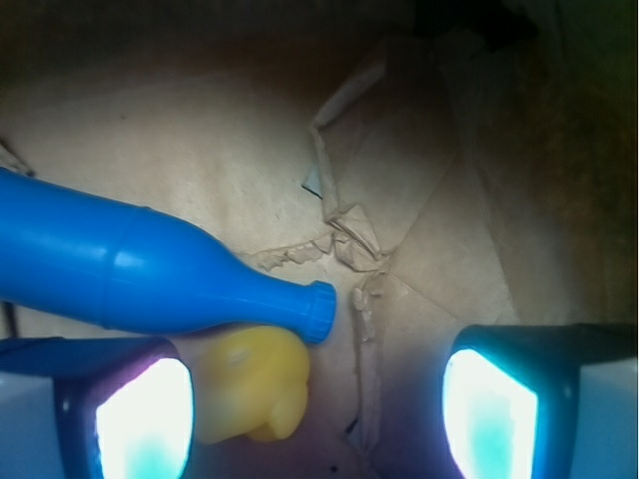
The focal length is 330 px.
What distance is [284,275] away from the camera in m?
0.103

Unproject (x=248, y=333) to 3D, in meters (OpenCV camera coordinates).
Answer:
(-0.015, 0.024, 0.089)

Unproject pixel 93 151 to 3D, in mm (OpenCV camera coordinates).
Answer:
(-68, -30, 102)

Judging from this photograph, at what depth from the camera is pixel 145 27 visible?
0.108 metres

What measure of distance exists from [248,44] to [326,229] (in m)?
0.070

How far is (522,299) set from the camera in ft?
0.353

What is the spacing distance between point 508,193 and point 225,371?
4.22 inches

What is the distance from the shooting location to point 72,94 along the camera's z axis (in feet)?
0.341

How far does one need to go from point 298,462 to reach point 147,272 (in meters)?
0.070

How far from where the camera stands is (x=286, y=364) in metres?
0.083

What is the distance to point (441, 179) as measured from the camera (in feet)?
0.367

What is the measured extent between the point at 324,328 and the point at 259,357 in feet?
0.065

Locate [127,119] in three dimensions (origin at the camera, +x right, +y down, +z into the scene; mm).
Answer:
(-58, -41, 105)

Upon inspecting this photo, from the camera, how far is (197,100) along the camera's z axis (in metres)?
0.108

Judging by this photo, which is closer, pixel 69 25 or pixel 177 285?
pixel 177 285

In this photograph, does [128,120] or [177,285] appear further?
[128,120]

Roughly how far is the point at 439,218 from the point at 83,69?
0.431ft

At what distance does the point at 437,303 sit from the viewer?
0.105 meters

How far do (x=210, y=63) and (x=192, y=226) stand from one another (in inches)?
2.39

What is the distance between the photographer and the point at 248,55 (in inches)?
4.36

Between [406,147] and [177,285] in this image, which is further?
[406,147]
